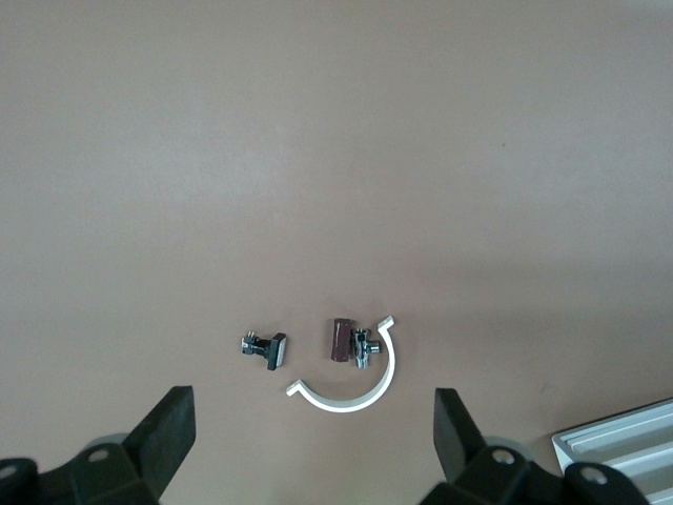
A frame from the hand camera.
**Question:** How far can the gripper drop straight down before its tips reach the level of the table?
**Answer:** The tips are 45.5 cm up.

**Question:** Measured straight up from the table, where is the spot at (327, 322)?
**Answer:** It's 0.0 cm up.

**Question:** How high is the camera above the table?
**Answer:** It's 61.0 cm up.

